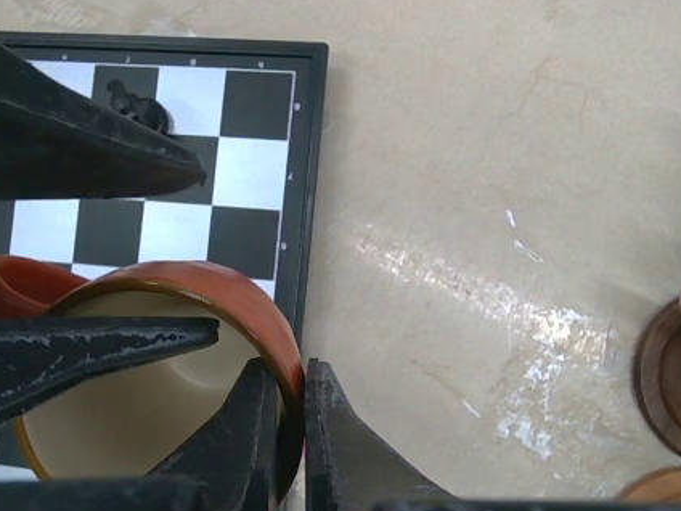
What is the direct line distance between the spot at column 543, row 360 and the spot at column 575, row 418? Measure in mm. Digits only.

33

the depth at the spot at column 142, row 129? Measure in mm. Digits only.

126

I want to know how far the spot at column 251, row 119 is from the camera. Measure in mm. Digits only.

324

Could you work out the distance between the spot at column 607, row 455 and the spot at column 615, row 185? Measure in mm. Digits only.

135

